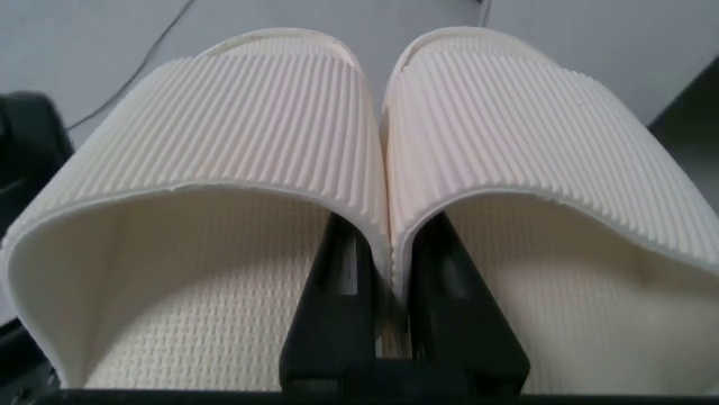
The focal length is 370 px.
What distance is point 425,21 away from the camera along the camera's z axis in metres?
0.869

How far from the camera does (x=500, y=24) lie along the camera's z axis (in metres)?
0.521

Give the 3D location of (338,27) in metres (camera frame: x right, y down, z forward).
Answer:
(-0.042, -0.432, 0.910)

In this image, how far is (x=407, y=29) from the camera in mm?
871

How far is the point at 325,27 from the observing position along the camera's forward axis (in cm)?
92.2

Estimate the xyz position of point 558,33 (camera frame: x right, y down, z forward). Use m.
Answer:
(0.249, -0.206, 0.445)

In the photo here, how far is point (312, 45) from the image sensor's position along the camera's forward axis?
16.9 centimetres

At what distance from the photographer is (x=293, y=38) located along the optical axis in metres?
0.174

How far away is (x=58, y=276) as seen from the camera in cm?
10.8

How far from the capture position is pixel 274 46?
0.556 feet

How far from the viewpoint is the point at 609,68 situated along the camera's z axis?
42.7cm
